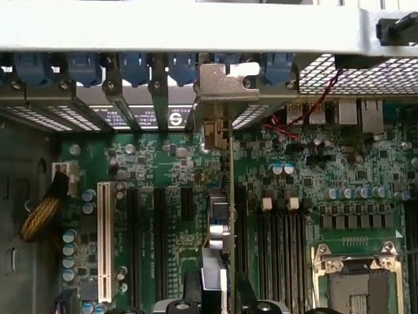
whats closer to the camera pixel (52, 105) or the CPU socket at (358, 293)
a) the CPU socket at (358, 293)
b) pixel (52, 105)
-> b
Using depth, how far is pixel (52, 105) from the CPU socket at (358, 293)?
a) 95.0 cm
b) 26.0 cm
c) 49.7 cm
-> b
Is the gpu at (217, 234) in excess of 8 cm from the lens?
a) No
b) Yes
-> b
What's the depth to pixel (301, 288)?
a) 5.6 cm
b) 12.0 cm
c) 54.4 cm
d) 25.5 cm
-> d
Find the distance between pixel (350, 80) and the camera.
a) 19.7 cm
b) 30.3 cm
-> a
